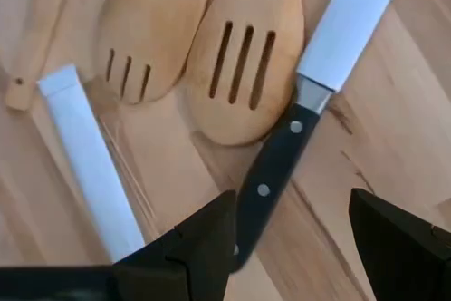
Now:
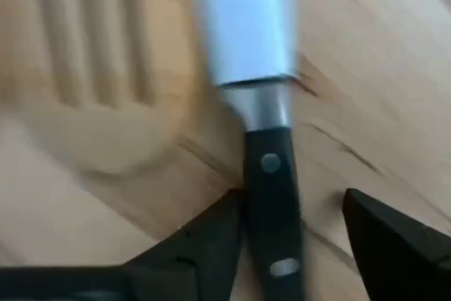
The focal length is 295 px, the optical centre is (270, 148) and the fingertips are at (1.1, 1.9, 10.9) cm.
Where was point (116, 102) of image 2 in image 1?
[236, 103]
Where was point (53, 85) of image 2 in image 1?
[209, 85]
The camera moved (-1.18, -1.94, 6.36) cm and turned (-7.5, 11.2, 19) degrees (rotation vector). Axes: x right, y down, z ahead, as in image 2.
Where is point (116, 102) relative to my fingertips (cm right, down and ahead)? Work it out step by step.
In image 1: (236, 103)
Lens distortion: small
Corrected for the turn = (236, 103) rotated by (7.5, -11.2, -19) degrees = (154, 85)
Disparity in x = 154 − 116 = 38 px
Pixels from centre = 154 − 270 = -116 px
Depth = (focal length × move right − pixels from centre × move ahead) / disparity = (295 × (-1.18) − (-116) × 6.36) / 38 = (-348.1 − (-737.76)) / 38 = 389.66 / 38 = 10.3 cm
Right of the camera = (x − centre x) × depth / focal length = (116 − 270) × 10.3 / 295 = -5.4 cm
Down from the camera = (y − centre y) × depth / focal length = (102 − 148) × 10.3 / 295 = -1.6 cm
From the fingertips = (right, down, depth) − fingertips = (-5.4, -1.6, 10.3) − (1.1, 1.9, 10.9) = (-6.5, -3.5, -0.6) cm
Would closing now pinch that exact spot? no
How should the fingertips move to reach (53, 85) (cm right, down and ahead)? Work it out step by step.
In image 1: (209, 85)
Lens distortion: small
Corrected for the turn = (209, 85) rotated by (7.5, -11.2, -19) degrees = (117, 74)
Disparity in x = 117 − 53 = 64 px
Pixels from centre = 117 − 270 = -153 px
Depth = (focal length × move right − pixels from centre × move ahead) / disparity = (295 × (-1.18) − (-153) × 6.36) / 64 = (-348.1 − (-973.08)) / 64 = 624.98 / 64 = 9.8 cm
Right of the camera = (x − centre x) × depth / focal length = (53 − 270) × 9.8 / 295 = -7.2 cm
Down from the camera = (y − centre y) × depth / focal length = (85 − 148) × 9.8 / 295 = -2.1 cm
From the fingertips = (right, down, depth) − fingertips = (-7.2, -2.1, 9.8) − (1.1, 1.9, 10.9) = (-8.3, -4.0, -1.1) cm
Would closing now pinch that exact spot? no
